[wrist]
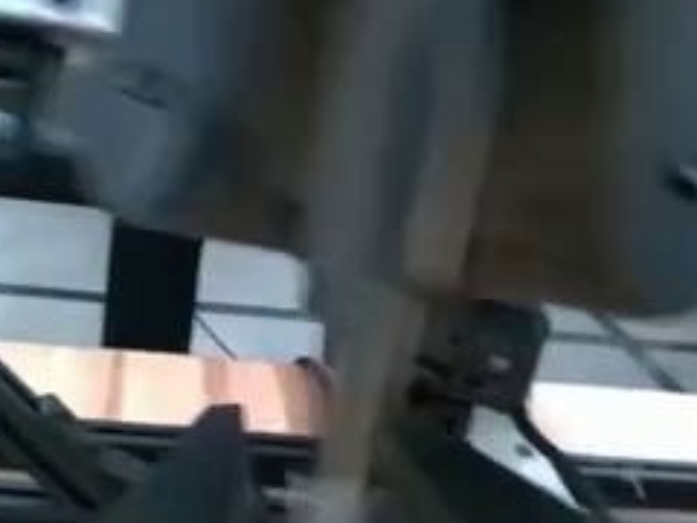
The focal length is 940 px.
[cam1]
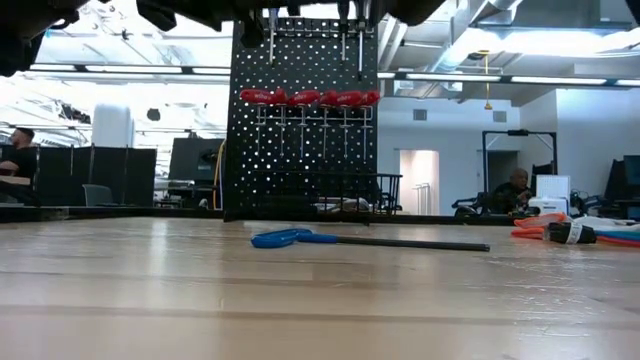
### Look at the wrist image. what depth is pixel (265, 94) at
About 98 millimetres.

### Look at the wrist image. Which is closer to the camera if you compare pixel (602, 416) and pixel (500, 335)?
Pixel (500, 335).

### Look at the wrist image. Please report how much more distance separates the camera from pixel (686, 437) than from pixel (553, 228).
About 486 millimetres.

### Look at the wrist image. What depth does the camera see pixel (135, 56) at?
About 105 millimetres.

